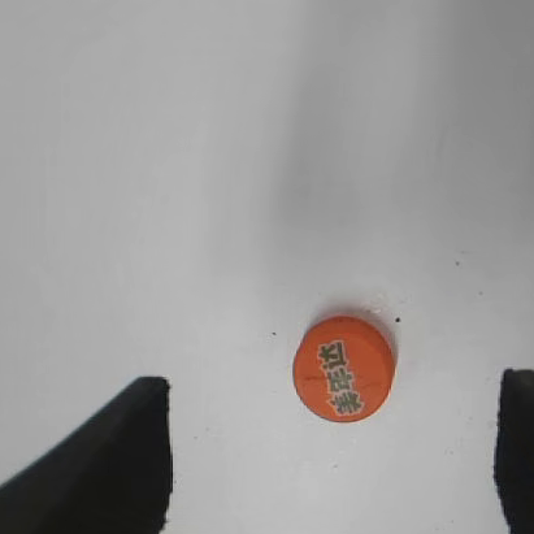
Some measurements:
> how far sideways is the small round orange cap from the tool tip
right: 3mm
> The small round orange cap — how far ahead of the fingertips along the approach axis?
54mm
